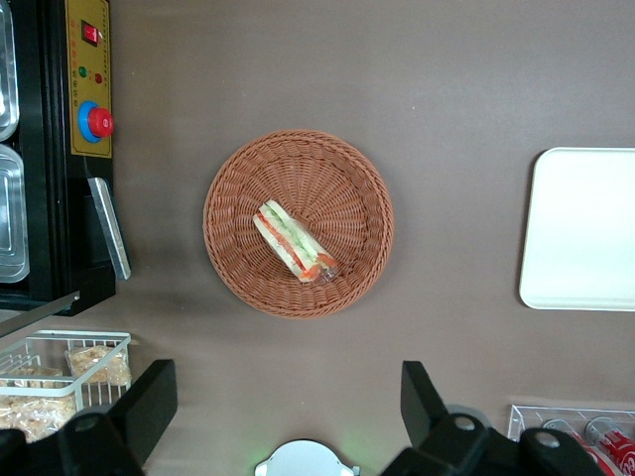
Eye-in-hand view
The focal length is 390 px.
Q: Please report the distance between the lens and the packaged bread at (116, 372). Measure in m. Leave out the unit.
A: 0.670
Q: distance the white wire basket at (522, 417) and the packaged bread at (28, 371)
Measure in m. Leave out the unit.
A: 0.894
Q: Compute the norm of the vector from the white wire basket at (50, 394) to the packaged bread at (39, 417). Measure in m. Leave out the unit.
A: 0.054
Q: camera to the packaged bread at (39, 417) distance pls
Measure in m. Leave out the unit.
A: 0.552
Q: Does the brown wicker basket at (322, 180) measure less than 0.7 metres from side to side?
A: yes
